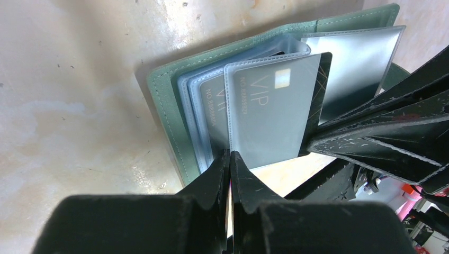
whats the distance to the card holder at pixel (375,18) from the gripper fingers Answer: 12.8 centimetres
